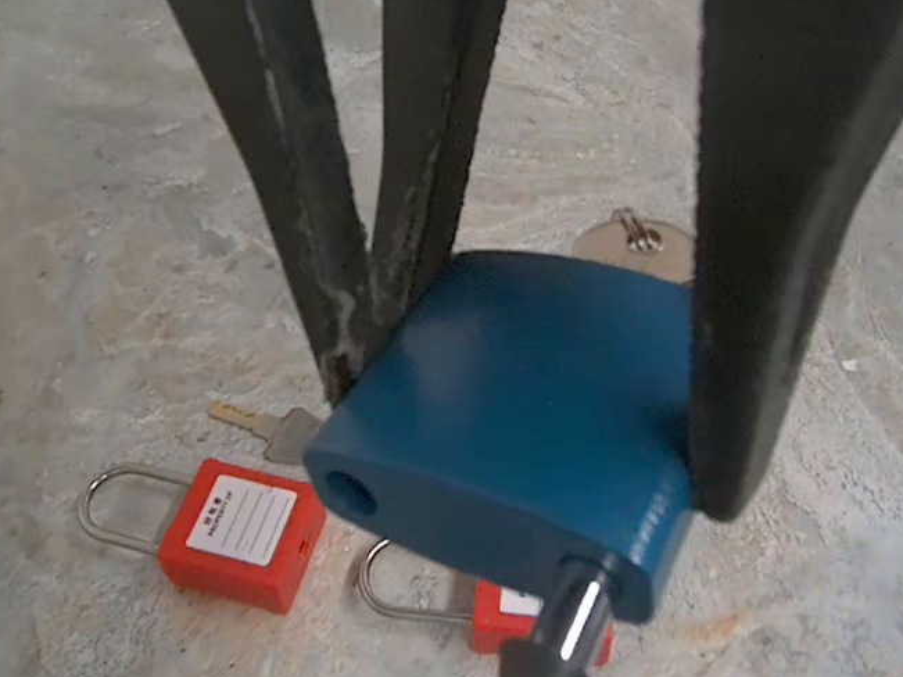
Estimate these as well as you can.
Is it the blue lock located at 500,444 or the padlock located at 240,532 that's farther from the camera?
The padlock

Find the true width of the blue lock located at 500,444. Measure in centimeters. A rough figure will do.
4 centimeters

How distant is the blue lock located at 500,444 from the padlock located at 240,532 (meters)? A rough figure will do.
0.24 meters

